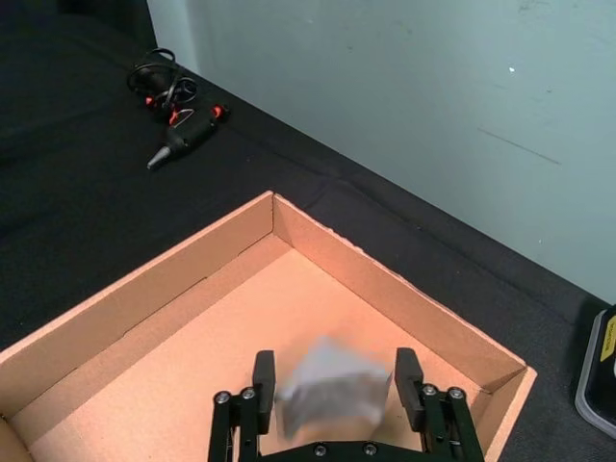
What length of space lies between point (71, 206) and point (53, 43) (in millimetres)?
355

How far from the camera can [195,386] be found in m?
0.22

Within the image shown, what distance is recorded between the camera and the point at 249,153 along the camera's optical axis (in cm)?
38.0

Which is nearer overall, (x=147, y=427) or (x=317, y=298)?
(x=147, y=427)

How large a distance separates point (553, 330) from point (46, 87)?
0.56 meters

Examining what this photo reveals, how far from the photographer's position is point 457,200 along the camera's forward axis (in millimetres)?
648

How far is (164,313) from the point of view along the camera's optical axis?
247 millimetres

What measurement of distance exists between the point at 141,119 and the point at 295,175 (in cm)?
18.7

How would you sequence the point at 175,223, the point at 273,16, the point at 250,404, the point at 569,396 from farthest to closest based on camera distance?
1. the point at 273,16
2. the point at 175,223
3. the point at 569,396
4. the point at 250,404

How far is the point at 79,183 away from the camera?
1.078 feet

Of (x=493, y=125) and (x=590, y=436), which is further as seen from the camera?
(x=493, y=125)

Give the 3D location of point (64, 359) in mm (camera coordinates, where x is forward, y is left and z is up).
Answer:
(206, 134, -70)

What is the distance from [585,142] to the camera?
472 millimetres

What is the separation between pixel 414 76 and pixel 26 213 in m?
0.53

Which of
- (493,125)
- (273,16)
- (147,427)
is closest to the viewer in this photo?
(147,427)

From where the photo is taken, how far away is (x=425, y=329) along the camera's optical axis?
240 mm

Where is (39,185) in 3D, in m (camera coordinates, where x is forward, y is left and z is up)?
(0.323, 0.230, 0.040)

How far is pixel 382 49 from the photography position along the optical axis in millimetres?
600

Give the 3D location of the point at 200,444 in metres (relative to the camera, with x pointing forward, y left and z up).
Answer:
(0.196, 0.055, -0.111)

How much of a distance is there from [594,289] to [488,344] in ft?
1.58

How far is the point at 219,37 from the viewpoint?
2.824ft

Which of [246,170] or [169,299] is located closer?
[169,299]

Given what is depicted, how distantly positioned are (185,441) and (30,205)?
23.4 centimetres
